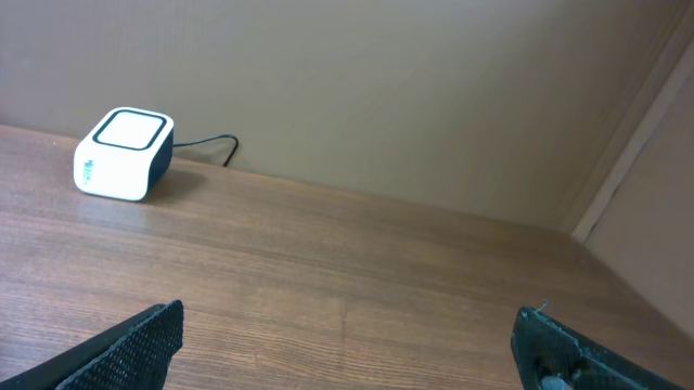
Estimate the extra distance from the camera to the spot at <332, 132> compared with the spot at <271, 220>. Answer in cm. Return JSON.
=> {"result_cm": 10.9}
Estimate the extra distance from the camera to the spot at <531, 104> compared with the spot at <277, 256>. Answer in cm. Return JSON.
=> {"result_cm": 17.3}
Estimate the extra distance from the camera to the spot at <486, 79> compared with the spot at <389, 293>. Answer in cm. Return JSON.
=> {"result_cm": 16.6}
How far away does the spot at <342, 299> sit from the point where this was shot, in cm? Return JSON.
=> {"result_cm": 38.4}
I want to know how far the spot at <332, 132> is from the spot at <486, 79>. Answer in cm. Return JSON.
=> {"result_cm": 27.0}
